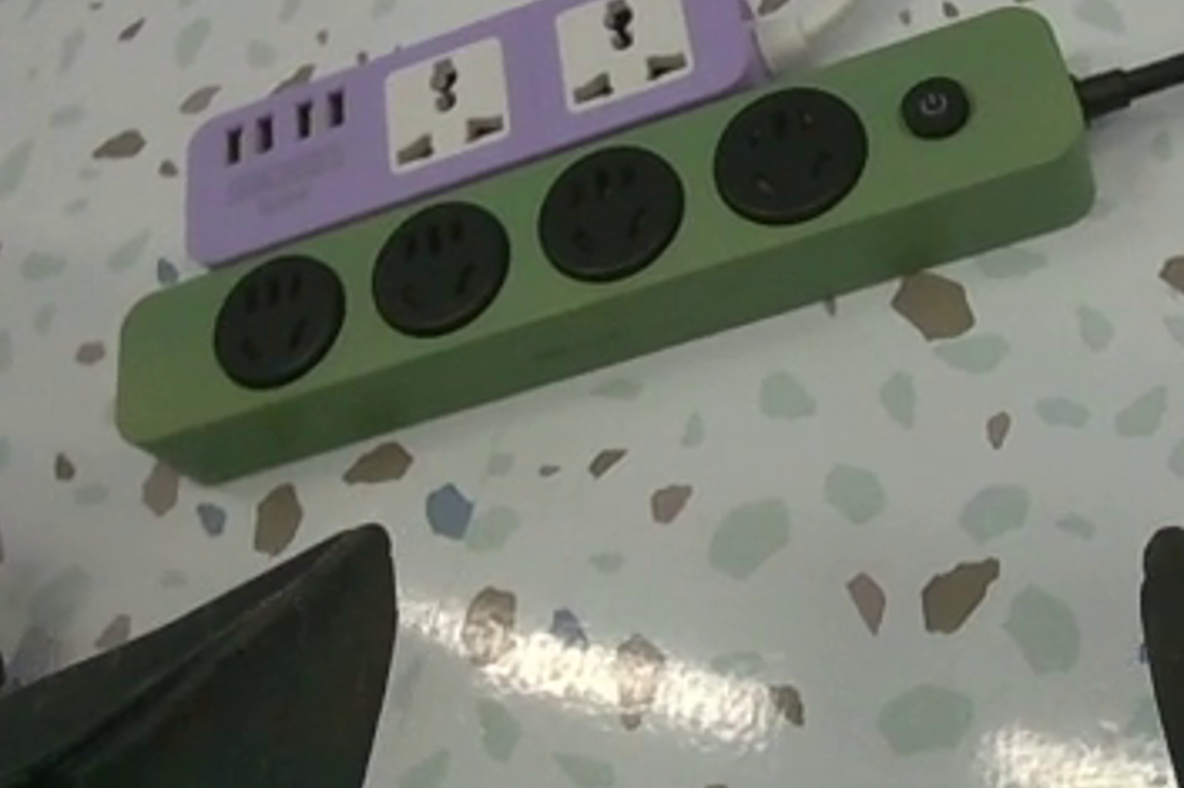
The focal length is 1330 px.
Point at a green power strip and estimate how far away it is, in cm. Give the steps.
Location: (934, 149)
Endpoints: (119, 413), (1079, 102)
Size in the image = √((1079 - 119)² + (413 - 102)²) = 1009 px
True size ≈ 24.6 cm
Depth = focal length × true size / size in the image = 1330 × 24.6 / 1009 = 32.4 cm
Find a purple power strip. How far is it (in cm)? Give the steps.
Location: (642, 45)
Endpoints: (188, 196), (750, 7)
Size in the image = √((750 - 188)² + (196 - 7)²) = 593 px
True size ≈ 15.9 cm
Depth = focal length × true size / size in the image = 1330 × 15.9 / 593 = 35.7 cm
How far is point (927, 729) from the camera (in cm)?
27.6
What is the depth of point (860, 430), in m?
0.31
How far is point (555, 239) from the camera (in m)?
0.31
